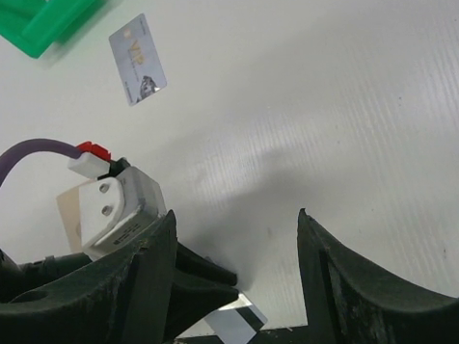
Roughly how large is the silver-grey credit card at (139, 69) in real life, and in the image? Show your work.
Real size ≈ 8.3 cm
Edge pixels: (125, 25), (149, 96)
Size in pixels = √((149 − 125)² + (96 − 25)²) = 75 px
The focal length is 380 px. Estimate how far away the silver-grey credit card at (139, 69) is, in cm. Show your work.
Depth = focal length × real size ÷ size in pixels = 380 × 8.3 ÷ 75 = 42.1 cm
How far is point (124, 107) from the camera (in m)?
0.411
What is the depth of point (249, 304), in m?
0.357
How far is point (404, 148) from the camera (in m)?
0.294
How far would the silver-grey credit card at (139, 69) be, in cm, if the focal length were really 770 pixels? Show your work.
Depth = focal length × real size ÷ size in pixels = 770 × 8.3 ÷ 75 = 85.2 cm
